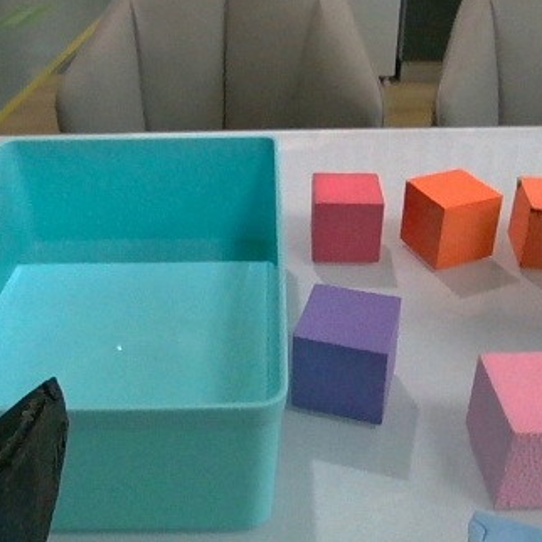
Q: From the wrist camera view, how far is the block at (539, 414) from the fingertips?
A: The block at (539, 414) is 28.8 cm away.
